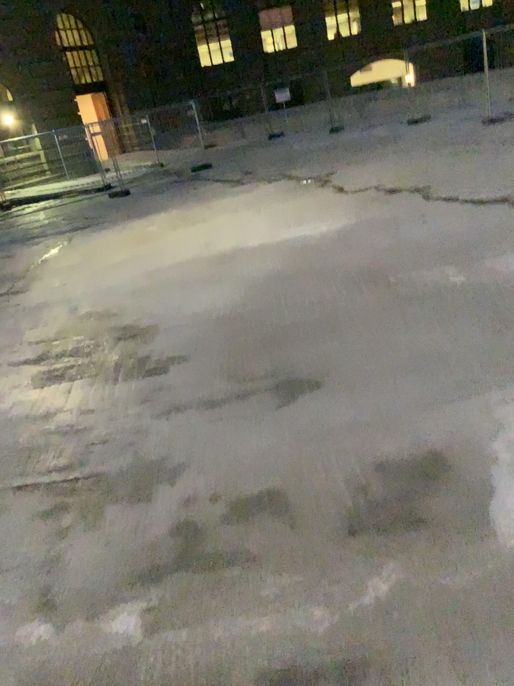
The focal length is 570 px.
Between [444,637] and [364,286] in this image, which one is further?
[364,286]

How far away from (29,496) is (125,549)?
817 millimetres

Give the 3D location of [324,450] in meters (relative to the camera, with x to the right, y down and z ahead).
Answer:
(0.33, 0.55, 2.73)

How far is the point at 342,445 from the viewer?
9.00 feet

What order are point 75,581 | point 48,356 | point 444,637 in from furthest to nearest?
point 48,356 > point 75,581 > point 444,637

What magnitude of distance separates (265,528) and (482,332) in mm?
2021

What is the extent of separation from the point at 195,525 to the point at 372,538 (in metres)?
0.75

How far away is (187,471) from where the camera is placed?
9.16 ft

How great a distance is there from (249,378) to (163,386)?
599 millimetres

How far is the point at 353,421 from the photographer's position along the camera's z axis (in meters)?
2.92

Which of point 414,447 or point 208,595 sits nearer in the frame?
point 208,595

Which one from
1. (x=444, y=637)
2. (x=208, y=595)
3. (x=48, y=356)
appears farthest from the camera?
(x=48, y=356)

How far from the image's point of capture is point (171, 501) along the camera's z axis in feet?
8.53

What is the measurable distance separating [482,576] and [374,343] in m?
1.98

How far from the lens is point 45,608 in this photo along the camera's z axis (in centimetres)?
215

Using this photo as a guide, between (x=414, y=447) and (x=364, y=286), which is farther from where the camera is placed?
(x=364, y=286)

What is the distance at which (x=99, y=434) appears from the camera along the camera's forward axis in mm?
3350

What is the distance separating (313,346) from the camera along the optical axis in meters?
3.90

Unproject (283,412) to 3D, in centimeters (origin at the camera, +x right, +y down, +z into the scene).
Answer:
(15, 43, 315)

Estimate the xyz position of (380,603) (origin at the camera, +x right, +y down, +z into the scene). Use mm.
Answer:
(408, 876, 1869)

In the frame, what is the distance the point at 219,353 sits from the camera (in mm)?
4109

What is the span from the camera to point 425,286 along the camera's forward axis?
4512mm

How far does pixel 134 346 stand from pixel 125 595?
8.89ft
